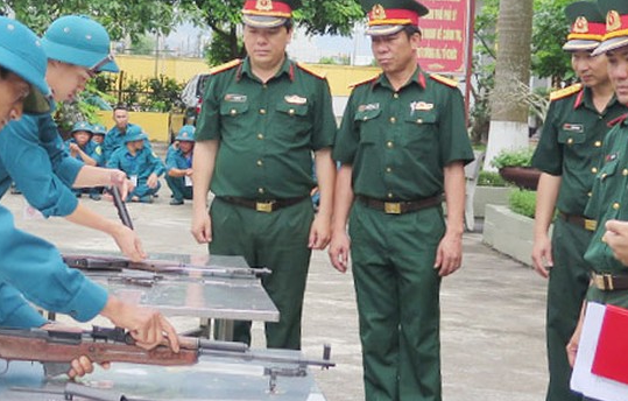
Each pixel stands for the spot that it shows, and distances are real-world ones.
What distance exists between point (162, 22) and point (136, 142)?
4602 millimetres

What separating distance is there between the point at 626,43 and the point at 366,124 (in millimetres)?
1834

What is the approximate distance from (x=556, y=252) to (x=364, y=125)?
1.14m

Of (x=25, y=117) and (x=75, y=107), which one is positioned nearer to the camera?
(x=25, y=117)

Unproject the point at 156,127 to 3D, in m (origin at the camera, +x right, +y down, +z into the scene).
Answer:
(-4.36, -2.02, 36.59)

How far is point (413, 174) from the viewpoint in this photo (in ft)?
21.0

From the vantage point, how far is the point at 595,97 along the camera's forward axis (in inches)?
247

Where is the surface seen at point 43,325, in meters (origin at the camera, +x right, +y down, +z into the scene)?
(-0.78, 0.36, 3.81)

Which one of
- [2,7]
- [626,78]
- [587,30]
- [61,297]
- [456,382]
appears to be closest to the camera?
[61,297]

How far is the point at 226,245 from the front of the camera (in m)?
6.60

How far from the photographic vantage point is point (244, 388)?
3636mm

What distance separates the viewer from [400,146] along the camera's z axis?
642cm

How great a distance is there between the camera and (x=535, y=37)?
23.0 metres

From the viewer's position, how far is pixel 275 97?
670cm

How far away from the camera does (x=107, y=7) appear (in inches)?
851

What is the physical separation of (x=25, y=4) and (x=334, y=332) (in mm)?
12839

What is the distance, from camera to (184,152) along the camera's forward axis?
19.6 m

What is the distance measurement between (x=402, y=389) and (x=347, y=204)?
0.99 m

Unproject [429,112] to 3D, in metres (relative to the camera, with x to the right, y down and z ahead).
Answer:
(0.57, -0.43, 6.46)

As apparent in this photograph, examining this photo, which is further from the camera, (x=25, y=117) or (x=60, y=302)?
(x=25, y=117)

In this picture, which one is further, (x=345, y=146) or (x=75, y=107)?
(x=75, y=107)

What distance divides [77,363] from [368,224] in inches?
127

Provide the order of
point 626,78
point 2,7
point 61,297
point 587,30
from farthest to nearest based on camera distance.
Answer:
point 2,7, point 587,30, point 626,78, point 61,297
